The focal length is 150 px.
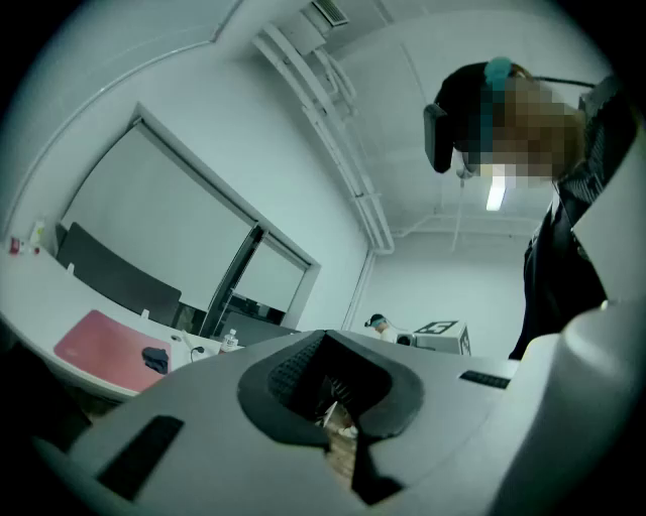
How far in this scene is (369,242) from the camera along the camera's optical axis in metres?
2.747

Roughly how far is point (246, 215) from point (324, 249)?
0.924 metres

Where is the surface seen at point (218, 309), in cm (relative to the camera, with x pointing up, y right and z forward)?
(-45.0, -90.4, 112.6)

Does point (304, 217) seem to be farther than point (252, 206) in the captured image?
Yes

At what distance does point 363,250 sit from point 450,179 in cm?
177.9

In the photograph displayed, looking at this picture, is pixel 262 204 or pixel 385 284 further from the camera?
pixel 385 284

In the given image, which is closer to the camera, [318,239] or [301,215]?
[301,215]

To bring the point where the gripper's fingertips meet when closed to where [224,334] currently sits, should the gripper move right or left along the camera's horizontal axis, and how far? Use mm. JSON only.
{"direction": "left", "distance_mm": 714}

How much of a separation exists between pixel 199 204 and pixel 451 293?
314.7cm

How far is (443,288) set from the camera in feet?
6.510

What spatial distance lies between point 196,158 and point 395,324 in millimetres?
2933

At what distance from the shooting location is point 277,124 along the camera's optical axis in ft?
3.763

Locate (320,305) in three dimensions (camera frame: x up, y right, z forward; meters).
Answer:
(-0.582, -0.039, 1.789)

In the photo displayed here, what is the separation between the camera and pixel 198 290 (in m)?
0.938

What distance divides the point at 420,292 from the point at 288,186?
2.367 meters

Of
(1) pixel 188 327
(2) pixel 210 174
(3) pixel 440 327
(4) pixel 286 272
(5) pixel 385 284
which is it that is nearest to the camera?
(3) pixel 440 327

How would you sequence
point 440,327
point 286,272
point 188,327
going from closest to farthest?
point 440,327, point 188,327, point 286,272

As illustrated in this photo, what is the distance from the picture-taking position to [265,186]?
1.156 metres

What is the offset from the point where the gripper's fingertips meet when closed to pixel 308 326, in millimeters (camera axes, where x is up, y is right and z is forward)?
(-728, -183, 1540)

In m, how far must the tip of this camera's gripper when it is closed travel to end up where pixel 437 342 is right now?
0.131

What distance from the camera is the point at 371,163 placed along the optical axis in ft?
6.645

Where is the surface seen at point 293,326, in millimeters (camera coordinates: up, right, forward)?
(-732, -325, 1535)

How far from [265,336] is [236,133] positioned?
5.473 ft

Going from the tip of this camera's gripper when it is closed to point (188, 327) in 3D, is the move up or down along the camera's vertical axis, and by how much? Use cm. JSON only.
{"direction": "down", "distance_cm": 53.5}

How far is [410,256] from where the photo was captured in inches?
99.37

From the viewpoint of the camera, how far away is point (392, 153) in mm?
1778

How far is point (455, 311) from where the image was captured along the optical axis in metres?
1.743
